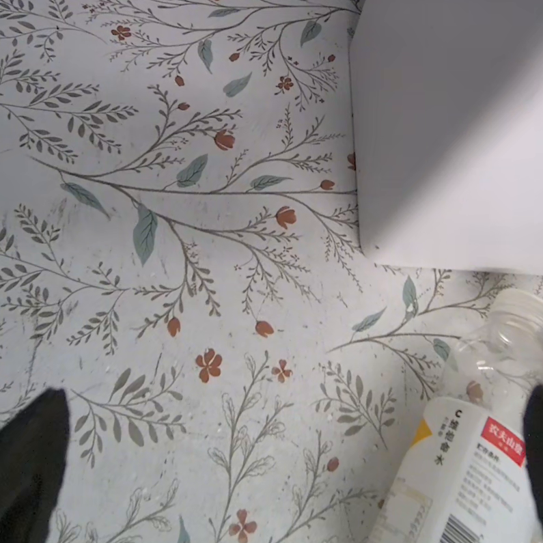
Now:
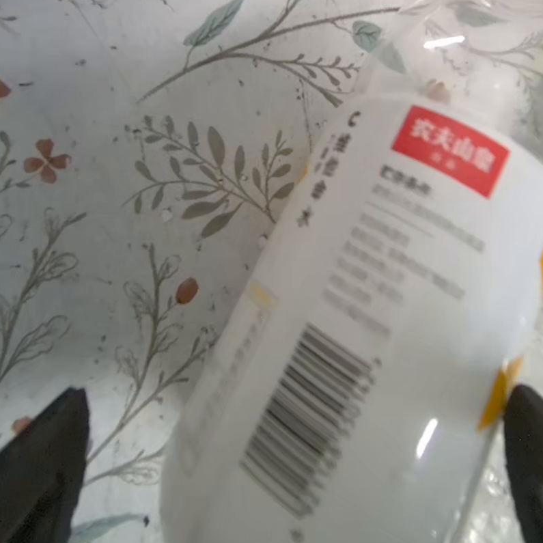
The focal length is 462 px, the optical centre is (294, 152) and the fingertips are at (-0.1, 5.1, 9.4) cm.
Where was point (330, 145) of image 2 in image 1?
[446, 423]
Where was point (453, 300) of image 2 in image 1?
[509, 512]
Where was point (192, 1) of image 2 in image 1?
[359, 308]
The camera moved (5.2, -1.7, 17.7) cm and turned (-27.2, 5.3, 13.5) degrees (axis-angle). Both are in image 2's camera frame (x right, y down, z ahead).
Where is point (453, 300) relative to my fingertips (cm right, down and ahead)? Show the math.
Same point in image 1: (509, 512)
Lens distortion: small, but non-square pixels can throw off triangulation
Estimated depth ≈ 8.9 cm
Right of the camera ≈ 3.1 cm
Down from the camera ≈ 2.7 cm
From the fingertips = (right, down, depth) − fingertips = (3.1, 2.7, 8.9) − (-0.1, 5.1, 9.4) = (3.2, -2.4, -0.5) cm
Between the fingers? no
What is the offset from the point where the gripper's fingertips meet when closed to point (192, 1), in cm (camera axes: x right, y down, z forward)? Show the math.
Same point in image 1: (359, 308)
Lens distortion: small
Without the rotation = (359, 308) rotated by (27.2, -5.3, -13.5) degrees = (321, 70)
Disparity in x = 321 − 192 = 129 px
Pixels from centre = 321 − 294 = 27 px
Depth = (focal length × move right − pixels from centre × move ahead) / disparity = (462 × 5.2 − 27 × 17.7) / 129 = (2402.4 − 477.9) / 129 = 1924.5 / 129 = 14.9 cm
Right of the camera ≈ -3.3 cm
Down from the camera ≈ -4.6 cm
From the fingertips = (right, down, depth) − fingertips = (-3.3, -4.6, 14.9) − (-0.1, 5.1, 9.4) = (-3.2, -9.7, 5.5) cm
Between the fingers? no
